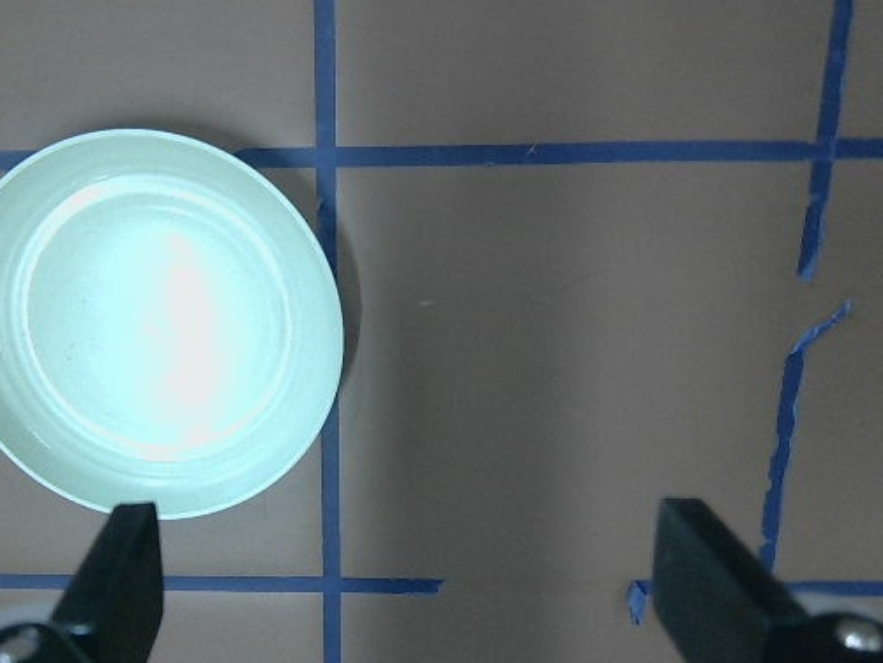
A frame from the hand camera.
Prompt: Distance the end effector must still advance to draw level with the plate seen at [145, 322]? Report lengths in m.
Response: It's 0.263 meters.

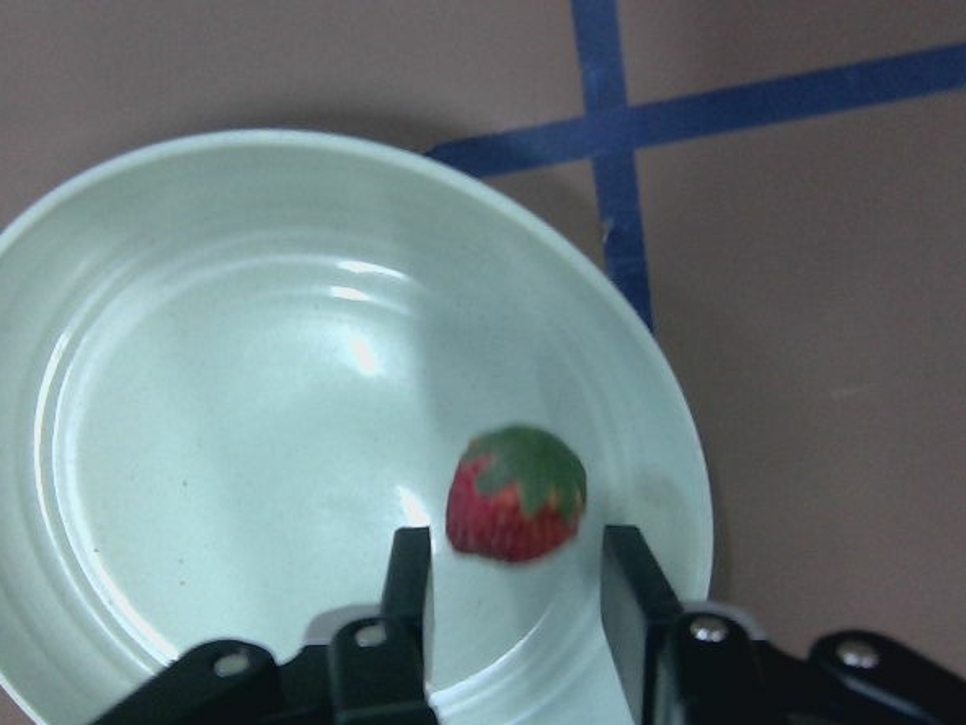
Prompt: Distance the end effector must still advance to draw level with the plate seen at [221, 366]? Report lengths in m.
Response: It's 0.049 meters.

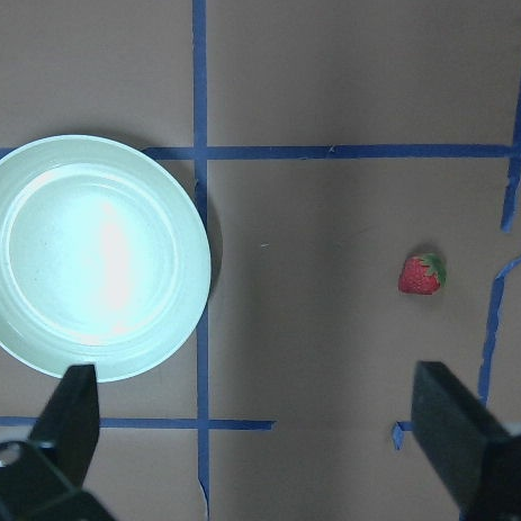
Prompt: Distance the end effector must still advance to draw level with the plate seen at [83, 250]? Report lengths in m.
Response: It's 0.261 meters.

